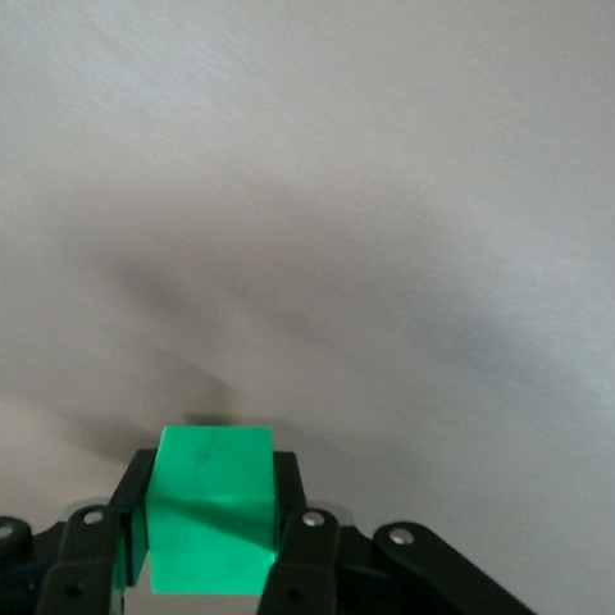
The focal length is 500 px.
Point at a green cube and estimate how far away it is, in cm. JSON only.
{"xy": [212, 492], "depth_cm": 12.8}
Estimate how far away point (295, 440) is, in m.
0.18
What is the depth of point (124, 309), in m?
0.16
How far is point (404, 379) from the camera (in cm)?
16.8
